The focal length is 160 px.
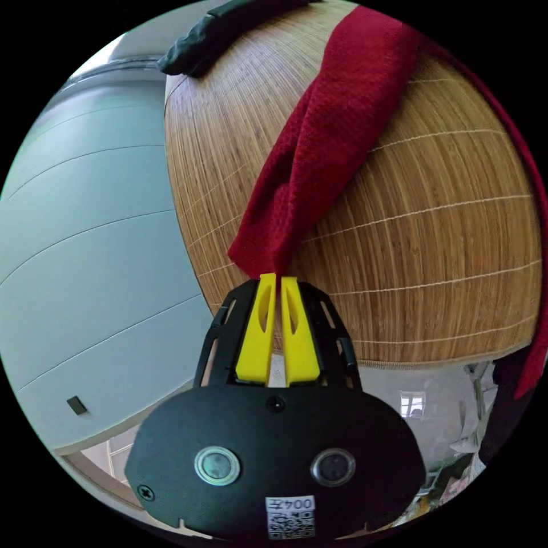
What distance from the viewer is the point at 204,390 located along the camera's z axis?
0.157 feet

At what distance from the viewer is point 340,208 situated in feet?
0.420

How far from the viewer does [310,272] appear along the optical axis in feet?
0.515

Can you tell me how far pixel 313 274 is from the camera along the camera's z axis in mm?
156

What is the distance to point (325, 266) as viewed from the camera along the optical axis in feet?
0.493
